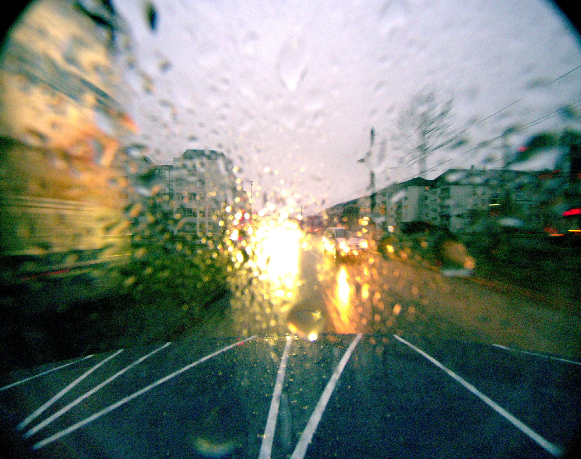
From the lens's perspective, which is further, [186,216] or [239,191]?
[239,191]

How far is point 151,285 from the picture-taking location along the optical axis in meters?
5.41

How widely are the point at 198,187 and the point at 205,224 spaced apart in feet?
33.5

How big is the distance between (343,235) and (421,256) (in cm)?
414

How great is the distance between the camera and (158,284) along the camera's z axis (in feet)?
17.8

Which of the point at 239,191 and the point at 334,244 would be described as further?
the point at 239,191

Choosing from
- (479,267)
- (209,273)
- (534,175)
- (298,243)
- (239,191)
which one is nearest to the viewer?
(209,273)

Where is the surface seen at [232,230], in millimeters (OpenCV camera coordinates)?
(-15586, -294, 53885)

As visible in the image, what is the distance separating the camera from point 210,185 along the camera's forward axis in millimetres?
49839

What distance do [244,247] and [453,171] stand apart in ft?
239

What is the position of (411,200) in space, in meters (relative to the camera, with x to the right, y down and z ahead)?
(36.94, -9.61, 62.88)

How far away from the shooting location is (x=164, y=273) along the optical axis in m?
6.82

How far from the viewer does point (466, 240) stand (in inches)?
702

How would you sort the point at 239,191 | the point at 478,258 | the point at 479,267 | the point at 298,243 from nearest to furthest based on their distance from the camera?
the point at 479,267 < the point at 478,258 < the point at 298,243 < the point at 239,191

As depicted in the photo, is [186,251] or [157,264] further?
[186,251]

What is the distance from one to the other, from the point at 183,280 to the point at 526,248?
67.1 ft

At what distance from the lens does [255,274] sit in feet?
25.9

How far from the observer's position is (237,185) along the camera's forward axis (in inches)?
2474

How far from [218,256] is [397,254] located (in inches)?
378

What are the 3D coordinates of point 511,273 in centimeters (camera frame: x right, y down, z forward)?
(695, 130, 645)

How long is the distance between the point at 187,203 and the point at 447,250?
167 ft

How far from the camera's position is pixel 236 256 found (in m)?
11.5

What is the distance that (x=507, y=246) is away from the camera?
14630 millimetres
